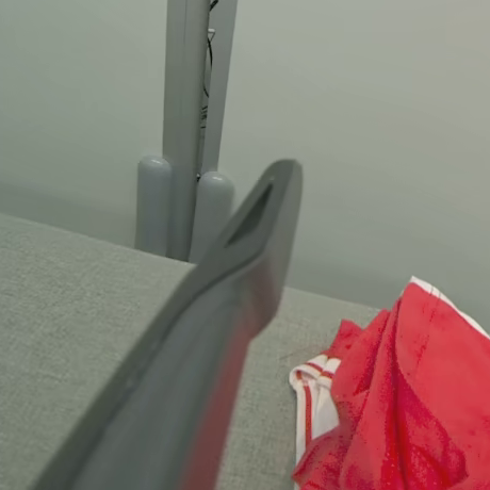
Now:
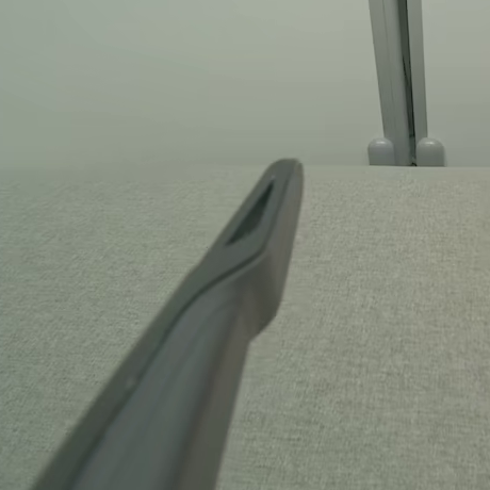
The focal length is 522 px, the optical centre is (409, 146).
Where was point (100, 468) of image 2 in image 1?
on the gripper
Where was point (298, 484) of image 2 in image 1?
out of view
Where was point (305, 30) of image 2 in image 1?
out of view
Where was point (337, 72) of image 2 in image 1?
[112, 62]
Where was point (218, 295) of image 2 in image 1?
on the gripper
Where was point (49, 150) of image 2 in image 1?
out of view
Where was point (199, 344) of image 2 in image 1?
on the gripper
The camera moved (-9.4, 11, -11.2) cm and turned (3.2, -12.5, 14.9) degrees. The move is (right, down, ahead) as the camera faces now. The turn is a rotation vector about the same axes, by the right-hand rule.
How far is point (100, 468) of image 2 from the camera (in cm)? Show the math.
Same point in image 1: it moves with the camera, so can't triangulate
Estimated depth ≈ 5.3 cm
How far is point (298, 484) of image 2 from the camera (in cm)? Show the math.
Same point in image 1: out of view, so can't triangulate
Estimated depth ≈ 20.8 cm
